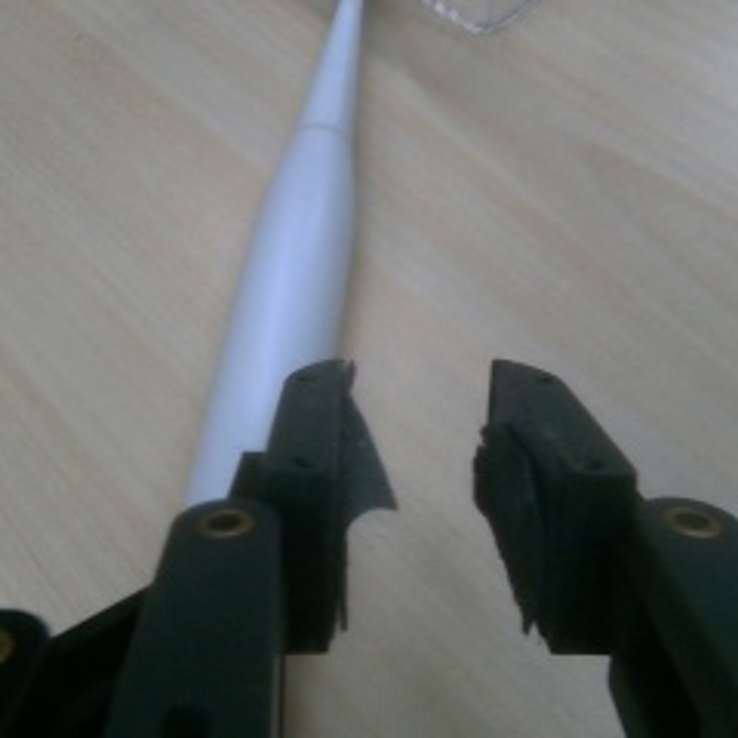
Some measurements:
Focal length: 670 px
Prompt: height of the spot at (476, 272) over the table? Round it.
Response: About 0 in

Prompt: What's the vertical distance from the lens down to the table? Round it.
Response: About 6 in

